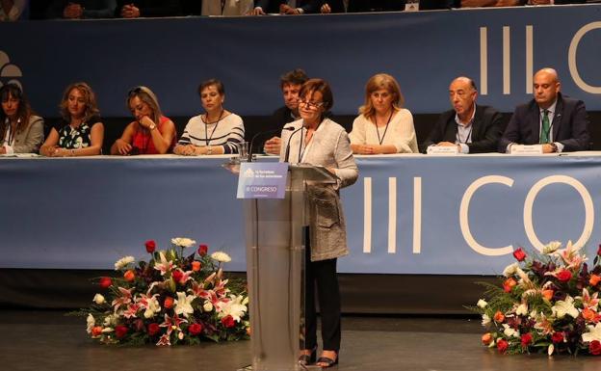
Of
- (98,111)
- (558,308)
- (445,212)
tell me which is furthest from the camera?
(98,111)

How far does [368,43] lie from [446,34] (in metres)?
0.62

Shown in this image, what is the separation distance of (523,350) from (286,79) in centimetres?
385

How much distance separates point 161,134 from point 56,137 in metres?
0.81

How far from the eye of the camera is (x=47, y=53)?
1505cm

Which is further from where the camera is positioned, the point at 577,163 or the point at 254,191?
the point at 577,163

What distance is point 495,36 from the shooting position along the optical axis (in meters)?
13.8

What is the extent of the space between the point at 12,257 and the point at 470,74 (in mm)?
3819

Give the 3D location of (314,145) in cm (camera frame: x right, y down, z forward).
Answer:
(7, -19, 895)

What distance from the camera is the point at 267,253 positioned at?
8.43 meters

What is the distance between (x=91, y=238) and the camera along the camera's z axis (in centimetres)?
1212

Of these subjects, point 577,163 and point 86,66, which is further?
point 86,66

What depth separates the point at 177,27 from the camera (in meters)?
14.7

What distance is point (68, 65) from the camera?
49.3 ft

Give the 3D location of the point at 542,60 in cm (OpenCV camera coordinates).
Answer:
(178, -92, 1368)

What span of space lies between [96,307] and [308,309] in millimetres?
3019

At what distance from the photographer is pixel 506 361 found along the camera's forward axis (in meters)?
9.36

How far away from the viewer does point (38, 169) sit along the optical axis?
1221 cm

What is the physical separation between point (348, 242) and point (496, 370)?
277cm

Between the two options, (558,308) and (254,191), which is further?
(558,308)

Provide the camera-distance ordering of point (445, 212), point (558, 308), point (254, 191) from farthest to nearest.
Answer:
point (445, 212), point (558, 308), point (254, 191)

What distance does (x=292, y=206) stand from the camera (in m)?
8.44

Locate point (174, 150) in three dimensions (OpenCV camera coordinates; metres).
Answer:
(-0.85, -0.23, 12.62)
